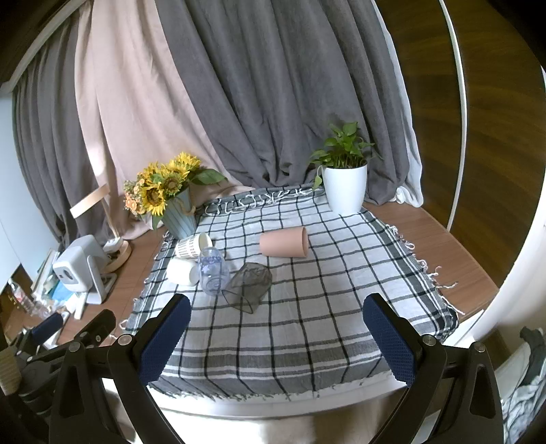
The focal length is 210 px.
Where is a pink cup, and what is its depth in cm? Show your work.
Pixel: (284, 241)
Opposite edges: (283, 228), (284, 257)
Size in pixels = √((284 - 283)² + (257 - 228)²) = 29 px
Real size ≈ 6.9 cm
Distance = focal length × real size / size in pixels = 210 × 6.9 / 29 = 50.0 cm
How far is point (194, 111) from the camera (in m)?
0.635
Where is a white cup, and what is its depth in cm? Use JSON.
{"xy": [182, 270], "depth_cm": 46.2}
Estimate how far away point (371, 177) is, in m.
0.644
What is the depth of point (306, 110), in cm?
63.8
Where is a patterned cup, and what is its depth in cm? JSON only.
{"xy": [192, 244], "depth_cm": 54.1}
